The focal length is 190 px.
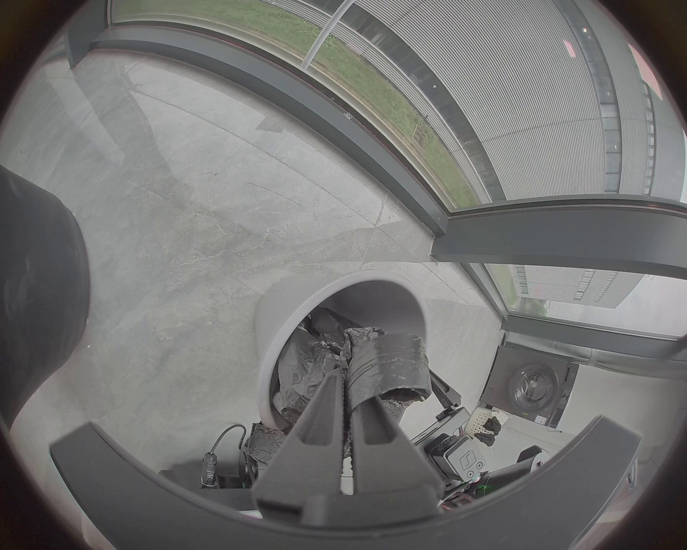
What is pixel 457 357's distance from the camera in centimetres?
84.7

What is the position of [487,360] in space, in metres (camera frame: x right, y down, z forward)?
(1.222, 0.715, 1.244)

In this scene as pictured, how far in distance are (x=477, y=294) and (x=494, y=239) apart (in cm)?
59.0

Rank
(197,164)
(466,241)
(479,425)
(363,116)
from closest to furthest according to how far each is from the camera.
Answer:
(197,164), (363,116), (466,241), (479,425)

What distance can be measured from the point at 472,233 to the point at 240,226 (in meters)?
0.616

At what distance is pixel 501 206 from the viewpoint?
42.7cm

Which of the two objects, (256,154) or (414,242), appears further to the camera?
(414,242)

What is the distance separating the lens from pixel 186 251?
262 millimetres

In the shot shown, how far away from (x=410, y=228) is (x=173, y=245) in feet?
1.927

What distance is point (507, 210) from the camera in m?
0.418

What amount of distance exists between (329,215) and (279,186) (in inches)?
4.80

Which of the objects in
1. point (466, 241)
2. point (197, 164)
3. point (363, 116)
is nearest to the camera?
point (197, 164)

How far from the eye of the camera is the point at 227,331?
31.0 cm

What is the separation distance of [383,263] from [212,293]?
403 mm

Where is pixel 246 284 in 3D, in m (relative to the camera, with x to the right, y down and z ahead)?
(-0.181, 0.016, 0.324)

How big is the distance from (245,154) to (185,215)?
161 mm

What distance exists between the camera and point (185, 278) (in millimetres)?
265

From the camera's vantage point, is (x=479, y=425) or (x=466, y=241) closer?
(x=466, y=241)

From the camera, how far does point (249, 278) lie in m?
0.326

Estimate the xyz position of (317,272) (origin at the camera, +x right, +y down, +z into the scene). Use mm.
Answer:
(-55, -9, 398)

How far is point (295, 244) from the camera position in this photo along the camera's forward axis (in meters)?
0.366

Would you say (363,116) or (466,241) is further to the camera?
(466,241)

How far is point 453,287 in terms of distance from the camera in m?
0.719
